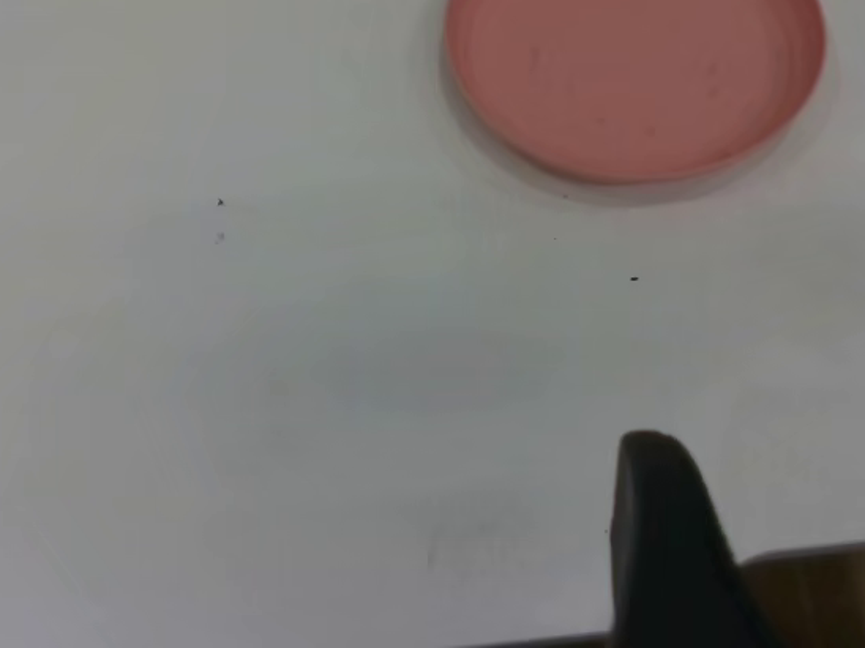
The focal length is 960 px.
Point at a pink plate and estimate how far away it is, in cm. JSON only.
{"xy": [636, 33], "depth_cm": 53.8}
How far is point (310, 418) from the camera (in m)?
0.45
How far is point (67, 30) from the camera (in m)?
0.56
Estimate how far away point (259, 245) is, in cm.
48.8
